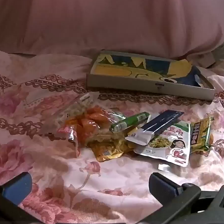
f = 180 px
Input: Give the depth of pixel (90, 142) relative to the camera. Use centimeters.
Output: Approx. 33.8 cm
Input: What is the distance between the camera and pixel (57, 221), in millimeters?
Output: Approx. 188 mm
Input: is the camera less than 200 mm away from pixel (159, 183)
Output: Yes
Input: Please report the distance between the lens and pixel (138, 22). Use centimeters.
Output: Approx. 68.3 cm
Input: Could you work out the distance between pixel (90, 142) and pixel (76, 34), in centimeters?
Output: Approx. 55.8 cm
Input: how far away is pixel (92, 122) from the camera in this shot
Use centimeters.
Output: Approx. 32.7 cm
